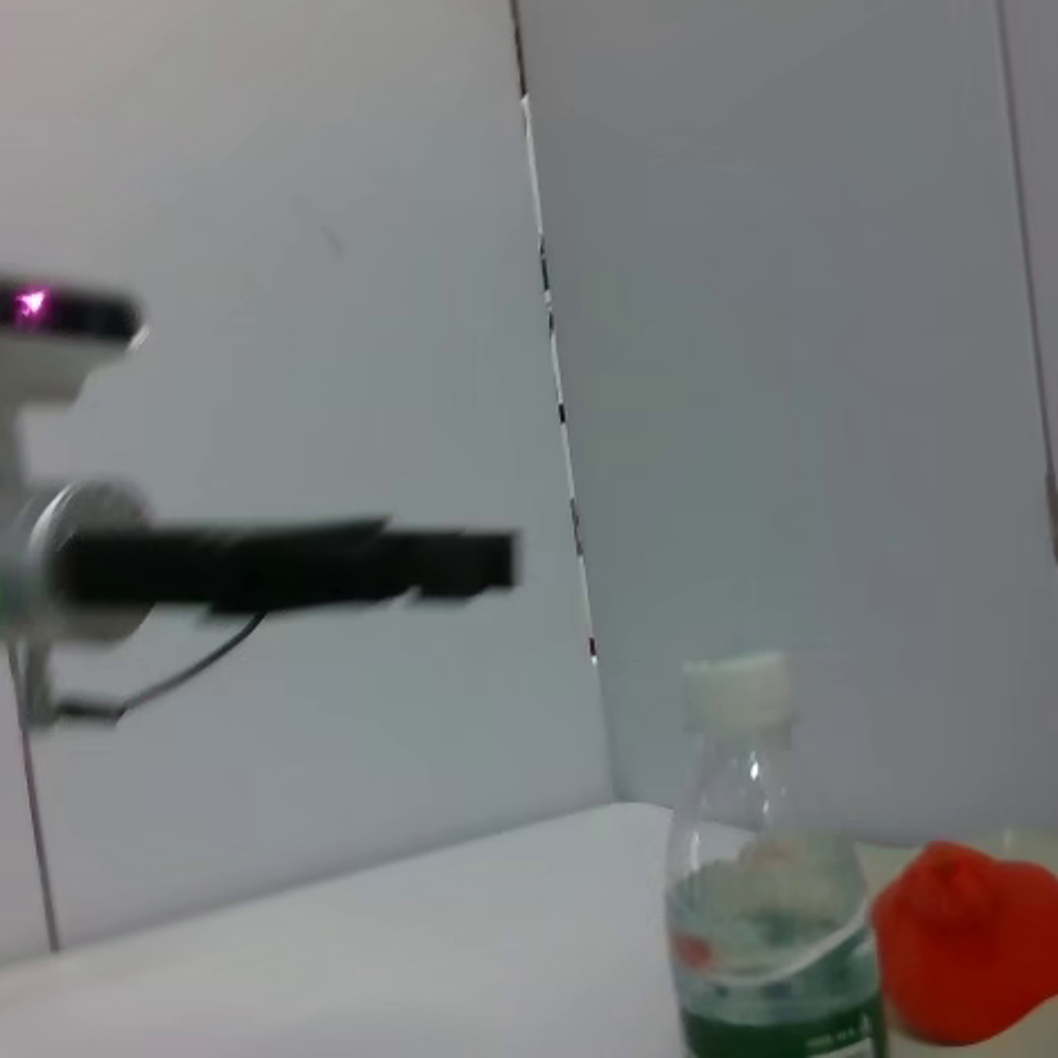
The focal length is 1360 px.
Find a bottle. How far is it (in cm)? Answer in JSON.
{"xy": [769, 932], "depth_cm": 39.3}
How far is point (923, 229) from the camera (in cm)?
75.6
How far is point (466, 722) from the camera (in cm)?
100.8
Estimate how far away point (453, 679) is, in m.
1.00
